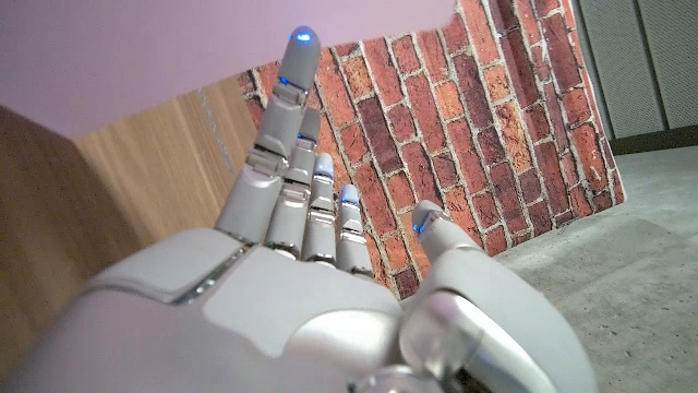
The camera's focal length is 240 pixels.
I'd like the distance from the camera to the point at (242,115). 52.7 cm.
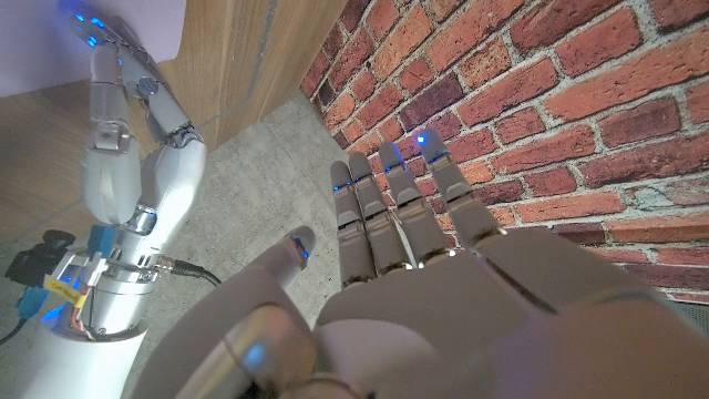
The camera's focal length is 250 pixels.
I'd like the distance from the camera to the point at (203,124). 54.9 cm.
